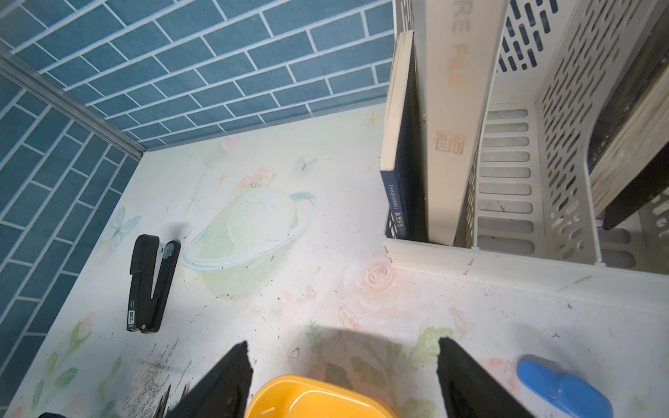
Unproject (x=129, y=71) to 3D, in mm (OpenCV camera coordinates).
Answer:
(-433, -281, 492)

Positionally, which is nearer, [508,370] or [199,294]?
[508,370]

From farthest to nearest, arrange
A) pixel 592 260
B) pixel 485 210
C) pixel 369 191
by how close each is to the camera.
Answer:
pixel 369 191, pixel 485 210, pixel 592 260

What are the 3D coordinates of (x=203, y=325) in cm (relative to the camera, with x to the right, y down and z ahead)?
(-20.8, 16.0, 36.7)

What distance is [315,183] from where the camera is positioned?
0.420 m

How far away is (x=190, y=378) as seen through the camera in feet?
1.106

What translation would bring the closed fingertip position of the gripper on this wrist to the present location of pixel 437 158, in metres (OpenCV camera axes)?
(0.056, -0.080, 0.035)

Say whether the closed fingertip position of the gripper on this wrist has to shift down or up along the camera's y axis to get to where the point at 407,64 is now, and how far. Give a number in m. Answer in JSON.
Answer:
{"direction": "up", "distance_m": 0.160}

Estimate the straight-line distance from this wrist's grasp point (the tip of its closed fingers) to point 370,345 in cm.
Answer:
21.6

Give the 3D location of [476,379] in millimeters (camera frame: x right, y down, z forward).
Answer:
(41, 45, 69)

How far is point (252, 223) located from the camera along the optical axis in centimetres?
42.5

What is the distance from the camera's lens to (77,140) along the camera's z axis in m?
0.577

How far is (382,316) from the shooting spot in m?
0.293

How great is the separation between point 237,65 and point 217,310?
419 mm

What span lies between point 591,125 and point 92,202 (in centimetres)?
94.3

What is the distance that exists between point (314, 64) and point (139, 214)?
506 millimetres

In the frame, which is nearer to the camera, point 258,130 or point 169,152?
point 258,130

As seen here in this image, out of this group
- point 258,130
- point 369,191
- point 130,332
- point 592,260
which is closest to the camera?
point 592,260

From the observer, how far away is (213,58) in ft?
1.475

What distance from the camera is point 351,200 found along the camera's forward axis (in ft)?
1.250

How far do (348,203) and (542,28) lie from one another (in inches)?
12.17

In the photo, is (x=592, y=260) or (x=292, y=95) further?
(x=292, y=95)

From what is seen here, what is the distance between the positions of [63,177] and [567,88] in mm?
953

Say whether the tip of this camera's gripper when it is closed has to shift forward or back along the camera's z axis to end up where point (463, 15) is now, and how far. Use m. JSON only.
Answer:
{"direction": "back", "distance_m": 0.021}

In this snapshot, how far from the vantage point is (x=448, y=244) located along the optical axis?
8.54 inches

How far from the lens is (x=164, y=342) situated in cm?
37.7

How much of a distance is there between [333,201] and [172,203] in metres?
0.387
